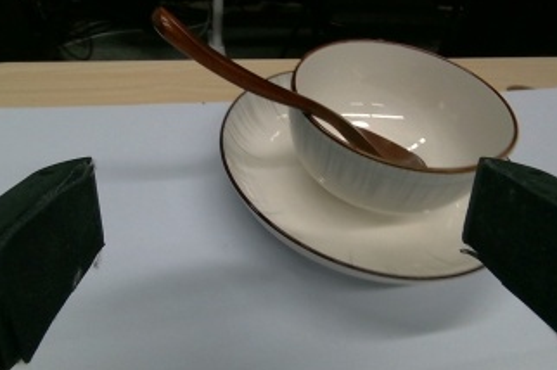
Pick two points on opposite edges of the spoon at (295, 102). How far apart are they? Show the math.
Real size ≈ 11.6 cm
Edges: (152, 18), (407, 167)
Size in the image = √((407 - 152)² + (167 - 18)²) = 295 px
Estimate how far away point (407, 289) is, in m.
0.196
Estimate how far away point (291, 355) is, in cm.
16.8
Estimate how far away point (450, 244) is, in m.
0.204
